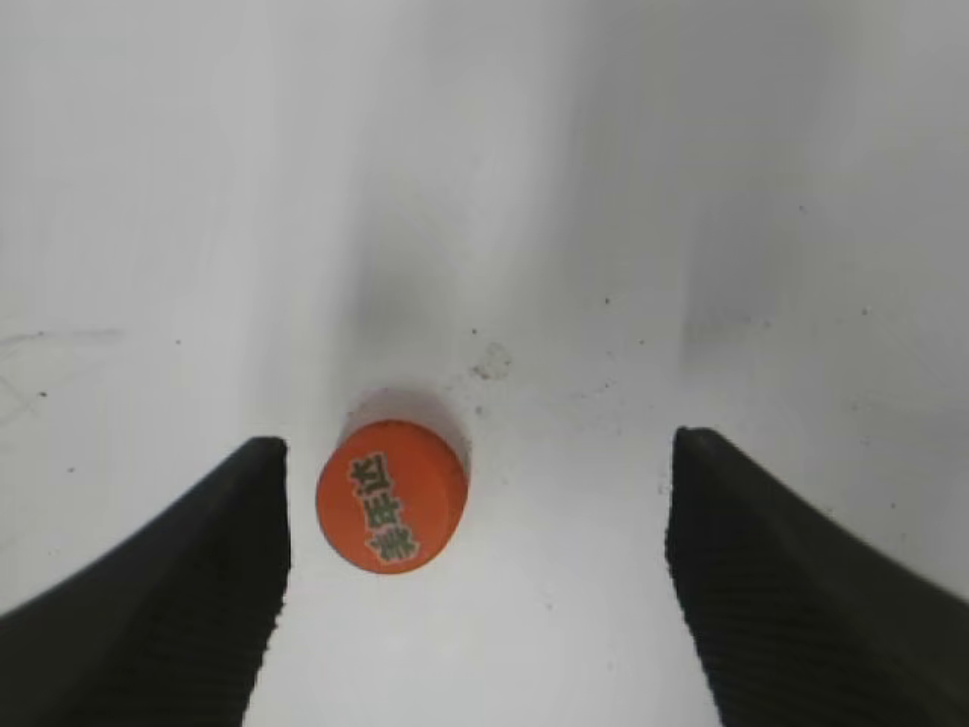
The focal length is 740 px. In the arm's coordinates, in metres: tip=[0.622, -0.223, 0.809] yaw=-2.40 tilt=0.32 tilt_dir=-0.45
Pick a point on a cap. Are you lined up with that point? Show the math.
Cap: at (391, 497)
Going straight down, the gripper lands at: (496, 438)
Offset right in the image ~ -0.021 m
Offset up in the image ~ -0.012 m
Image right, in the arm's axes = (cos(yaw), sin(yaw)) = (cos(-2.40), sin(-2.40)) = (-0.737, -0.675)
Image up, in the arm's axes = (-sin(yaw), cos(yaw)) = (0.675, -0.737)
Move = offset right * image right + offset up * image up = -0.021 * (-0.737, -0.675) + (-0.012) * (0.675, -0.737) = (0.007, 0.023) m
Target = tip + move = (0.622, -0.223) + (0.007, 0.023) = (0.629, -0.200) m
Distance to move = sqrt(0.007**2 + 0.023**2) = 0.024 m
Lined up (within 0.02 m)? 0.024 >= 0.02, so no
